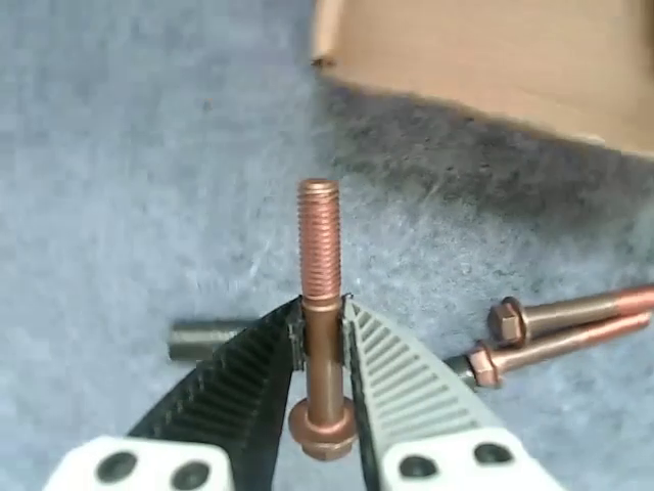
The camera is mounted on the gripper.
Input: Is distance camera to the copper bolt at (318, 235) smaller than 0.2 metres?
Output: yes
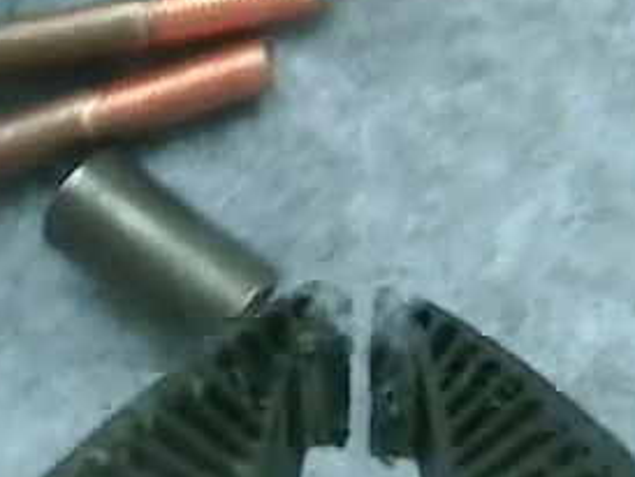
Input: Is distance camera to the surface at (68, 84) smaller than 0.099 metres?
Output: no
